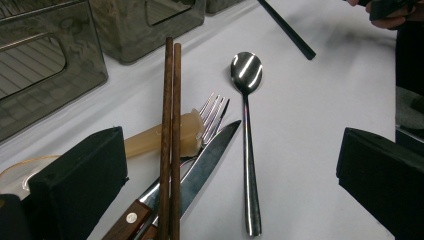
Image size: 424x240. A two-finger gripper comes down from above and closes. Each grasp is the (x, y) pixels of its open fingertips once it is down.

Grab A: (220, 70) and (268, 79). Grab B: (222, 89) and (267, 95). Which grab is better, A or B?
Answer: A

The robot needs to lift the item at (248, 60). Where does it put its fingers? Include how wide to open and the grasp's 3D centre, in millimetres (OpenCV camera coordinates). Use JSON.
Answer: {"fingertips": [[220, 72], [268, 76]], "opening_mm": 54, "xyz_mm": [36, -50, 238]}

